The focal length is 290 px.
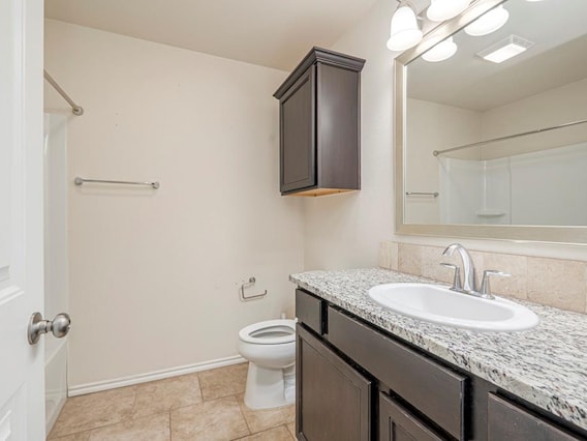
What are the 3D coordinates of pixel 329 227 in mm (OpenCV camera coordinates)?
(274, 52, 2186)

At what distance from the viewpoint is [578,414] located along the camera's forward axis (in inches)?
16.4

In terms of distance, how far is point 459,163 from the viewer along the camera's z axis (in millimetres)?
1254

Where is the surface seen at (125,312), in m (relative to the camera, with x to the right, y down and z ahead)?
(-1.18, 0.64, 2.03)

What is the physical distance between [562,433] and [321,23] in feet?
7.17

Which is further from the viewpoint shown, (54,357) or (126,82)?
(126,82)

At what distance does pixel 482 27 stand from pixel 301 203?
5.60 ft

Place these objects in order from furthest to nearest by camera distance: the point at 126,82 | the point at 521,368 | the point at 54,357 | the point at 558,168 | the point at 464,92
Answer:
1. the point at 126,82
2. the point at 54,357
3. the point at 464,92
4. the point at 558,168
5. the point at 521,368

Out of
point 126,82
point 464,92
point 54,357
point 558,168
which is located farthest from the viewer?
point 126,82

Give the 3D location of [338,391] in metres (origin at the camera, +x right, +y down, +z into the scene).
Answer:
(0.17, 0.63, 1.05)

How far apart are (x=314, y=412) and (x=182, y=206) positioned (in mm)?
1617

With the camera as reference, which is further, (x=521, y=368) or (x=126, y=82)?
(x=126, y=82)

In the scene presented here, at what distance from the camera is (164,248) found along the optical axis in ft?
6.98

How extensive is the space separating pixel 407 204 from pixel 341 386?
36.2 inches

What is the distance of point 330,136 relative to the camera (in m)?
1.70

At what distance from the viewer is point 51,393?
5.36 ft

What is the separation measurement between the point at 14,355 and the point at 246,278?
1.84m

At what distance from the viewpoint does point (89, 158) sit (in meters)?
1.94

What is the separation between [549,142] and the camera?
0.95 meters

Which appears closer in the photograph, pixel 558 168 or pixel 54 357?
pixel 558 168

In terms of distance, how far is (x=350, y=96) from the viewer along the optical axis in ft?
5.76

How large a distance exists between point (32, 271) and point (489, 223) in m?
1.42

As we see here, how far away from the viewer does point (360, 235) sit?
1.83 metres
